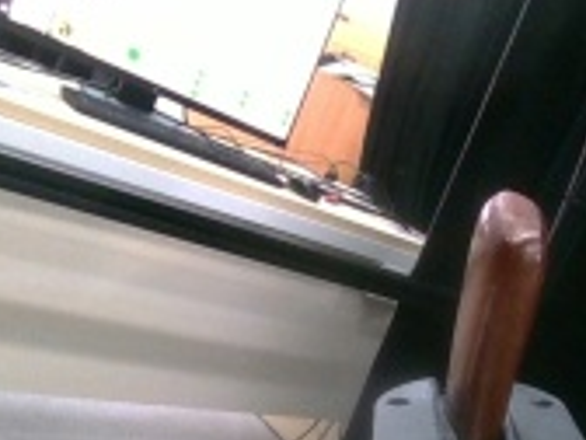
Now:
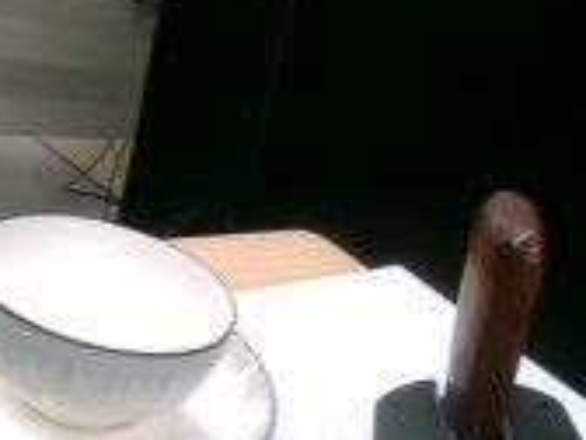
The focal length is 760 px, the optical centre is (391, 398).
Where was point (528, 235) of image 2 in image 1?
moved
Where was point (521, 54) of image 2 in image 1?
out of view
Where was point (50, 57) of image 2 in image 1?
[281, 347]
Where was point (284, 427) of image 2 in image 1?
out of view
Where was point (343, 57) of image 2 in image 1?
[560, 374]
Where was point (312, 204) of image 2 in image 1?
out of view
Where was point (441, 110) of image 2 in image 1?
out of view
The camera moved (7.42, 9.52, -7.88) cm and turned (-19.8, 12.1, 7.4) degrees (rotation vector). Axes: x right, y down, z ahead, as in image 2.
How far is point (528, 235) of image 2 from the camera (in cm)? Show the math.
In image 1: it moved, so can't triangulate
Estimated depth ≈ 8.6 cm
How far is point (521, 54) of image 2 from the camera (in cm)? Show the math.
In image 1: out of view, so can't triangulate
Estimated depth ≈ 130.0 cm
